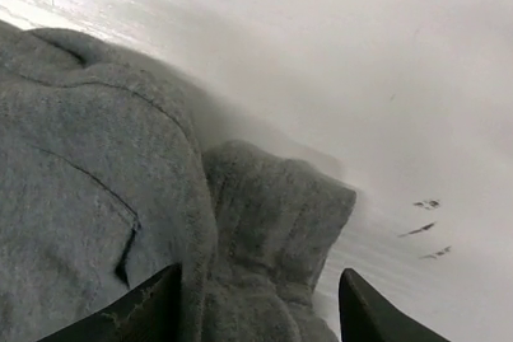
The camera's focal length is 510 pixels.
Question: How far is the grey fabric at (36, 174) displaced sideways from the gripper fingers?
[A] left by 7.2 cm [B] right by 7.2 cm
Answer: A

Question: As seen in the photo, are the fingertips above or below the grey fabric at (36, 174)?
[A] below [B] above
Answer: A

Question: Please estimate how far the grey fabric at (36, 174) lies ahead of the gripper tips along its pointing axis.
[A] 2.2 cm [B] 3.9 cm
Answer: B

